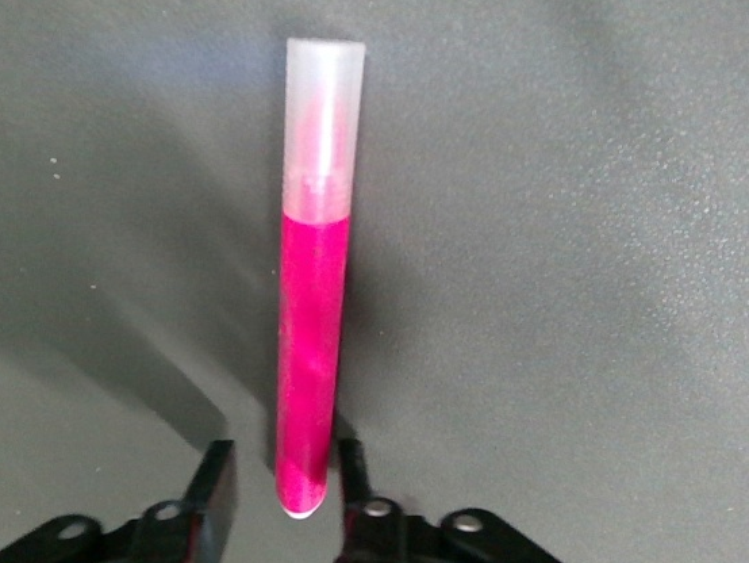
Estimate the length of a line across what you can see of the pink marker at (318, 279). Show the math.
True span ≈ 1.4 cm
Endpoints: (280, 277), (343, 281)
Span in pixels = √((343 − 280)² + (281 − 277)²) = 63 px
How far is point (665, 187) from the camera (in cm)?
10.9
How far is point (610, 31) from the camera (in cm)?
9.7
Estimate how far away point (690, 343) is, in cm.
12.5
